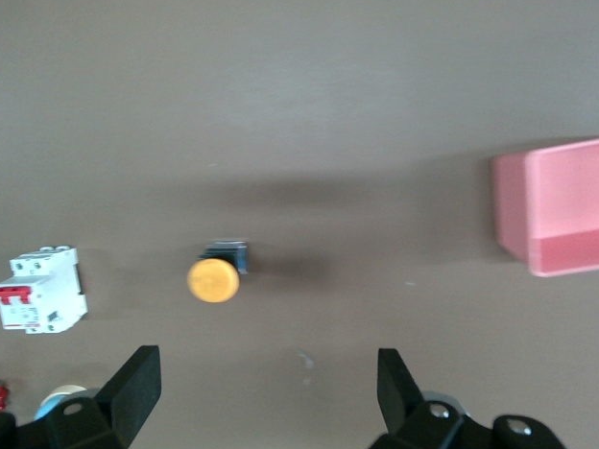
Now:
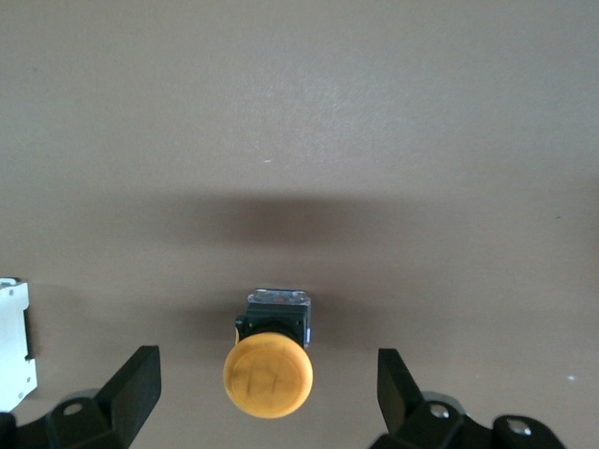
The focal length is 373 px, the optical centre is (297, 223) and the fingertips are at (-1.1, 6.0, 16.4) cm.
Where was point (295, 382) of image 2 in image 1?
[225, 282]
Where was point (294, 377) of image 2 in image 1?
[224, 279]
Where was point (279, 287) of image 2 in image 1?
[230, 239]
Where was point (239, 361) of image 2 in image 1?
[196, 272]
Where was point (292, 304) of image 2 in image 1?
[232, 248]
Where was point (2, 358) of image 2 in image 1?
[64, 294]
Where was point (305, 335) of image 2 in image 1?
[239, 264]
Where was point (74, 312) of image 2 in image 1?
[106, 264]
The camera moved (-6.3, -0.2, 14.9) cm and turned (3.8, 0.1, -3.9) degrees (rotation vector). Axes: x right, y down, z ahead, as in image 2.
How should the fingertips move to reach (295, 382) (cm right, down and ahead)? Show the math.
Same point in image 1: (225, 282)
Lens distortion: small
Without the rotation = (225, 282) rotated by (-3.8, -0.1, 3.9) degrees = (219, 303)
Shift in y = 303 - 382 = -79 px
Pixels from centre = 303 - 223 = 80 px
Depth = (focal length * move down - pixels from centre * move ahead) / shift = (373 * (-0.2) - 80 * 14.9) / (-79) = (-74.6 - 1192) / (-79) = -1266.6 / (-79) = 16.0 cm
Right of the camera = (x - centre x) * depth / focal length = (295 - 297) * 16.0 / 373 = -0.1 cm
Down from the camera = (y - centre y) * depth / focal length = (382 - 223) * 16.0 / 373 = 6.8 cm
From the fingertips = (right, down, depth) - fingertips = (-0.1, 6.8, 16.0) - (-1.1, 6.0, 16.4) = (1.0, 0.8, -0.4) cm
Between the fingers? yes
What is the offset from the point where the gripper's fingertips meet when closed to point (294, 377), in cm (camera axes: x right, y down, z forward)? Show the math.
Same point in image 1: (224, 279)
Lens distortion: small
Without the rotation = (224, 279) rotated by (-3.8, -0.1, 3.9) degrees = (218, 299)
Shift in y = 299 - 377 = -78 px
Pixels from centre = 299 - 223 = 76 px
Depth = (focal length * move down - pixels from centre * move ahead) / shift = (373 * (-0.2) - 76 * 14.9) / (-78) = (-74.6 - 1132.4) / (-78) = -1207 / (-78) = 15.5 cm
Right of the camera = (x - centre x) * depth / focal length = (294 - 297) * 15.5 / 373 = -0.1 cm
Down from the camera = (y - centre y) * depth / focal length = (377 - 223) * 15.5 / 373 = 6.4 cm
From the fingertips = (right, down, depth) - fingertips = (-0.1, 6.4, 15.5) - (-1.1, 6.0, 16.4) = (1.0, 0.4, -0.9) cm
Between the fingers? yes
